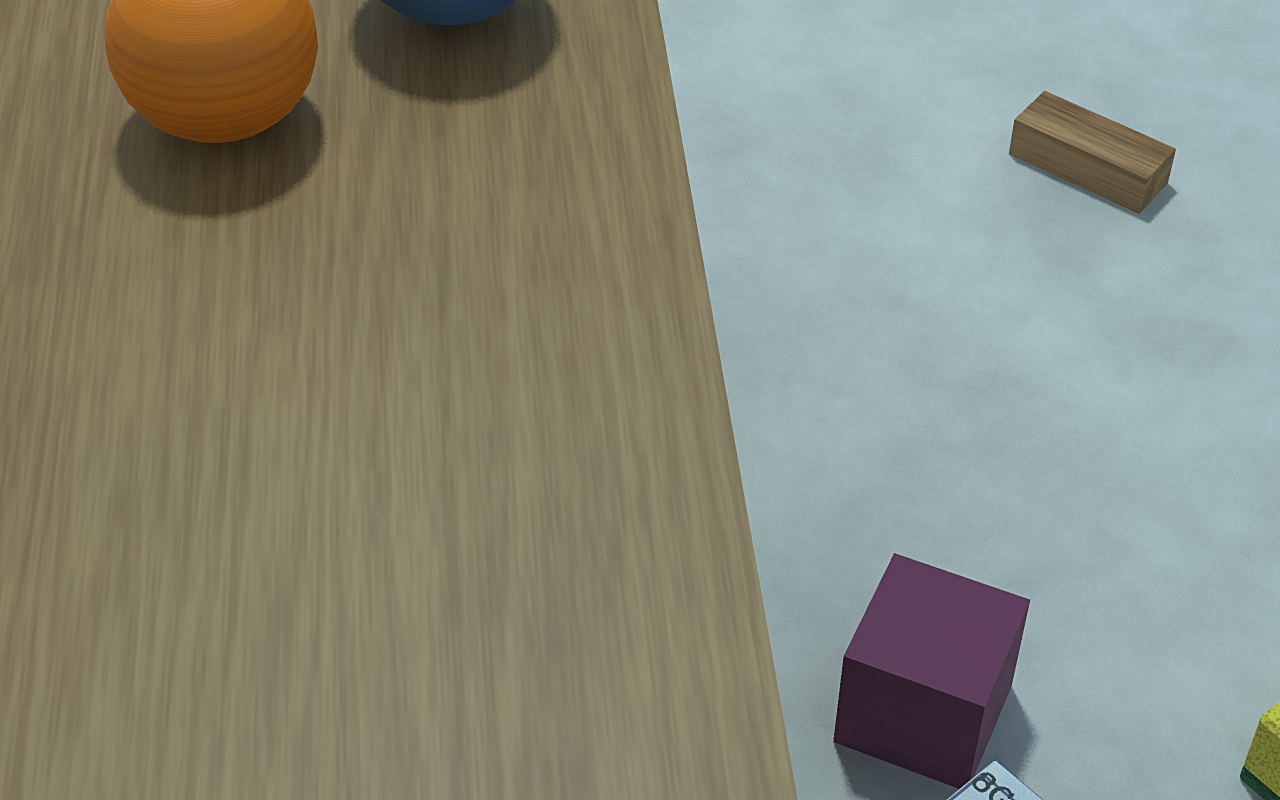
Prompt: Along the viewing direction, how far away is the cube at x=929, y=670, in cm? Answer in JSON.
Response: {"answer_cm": 70.8}

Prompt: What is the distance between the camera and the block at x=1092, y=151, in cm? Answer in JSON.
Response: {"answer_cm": 93.8}

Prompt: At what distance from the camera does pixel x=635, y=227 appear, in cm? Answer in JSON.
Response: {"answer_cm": 62.3}

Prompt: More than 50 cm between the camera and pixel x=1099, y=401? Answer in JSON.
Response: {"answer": true}

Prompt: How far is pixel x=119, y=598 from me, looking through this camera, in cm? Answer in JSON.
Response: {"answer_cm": 52.7}

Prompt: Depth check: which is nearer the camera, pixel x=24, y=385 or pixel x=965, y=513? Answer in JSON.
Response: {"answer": "pixel x=24, y=385"}

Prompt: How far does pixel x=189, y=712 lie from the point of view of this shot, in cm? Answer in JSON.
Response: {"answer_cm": 50.4}

